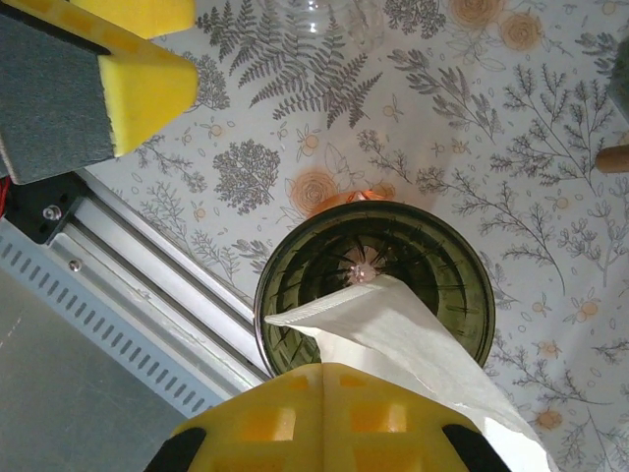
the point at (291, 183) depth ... 326 millimetres.
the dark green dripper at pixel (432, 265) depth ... 191 millimetres.
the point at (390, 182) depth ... 319 millimetres.
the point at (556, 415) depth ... 339 millimetres.
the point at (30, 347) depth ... 371 millimetres.
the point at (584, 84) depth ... 296 millimetres.
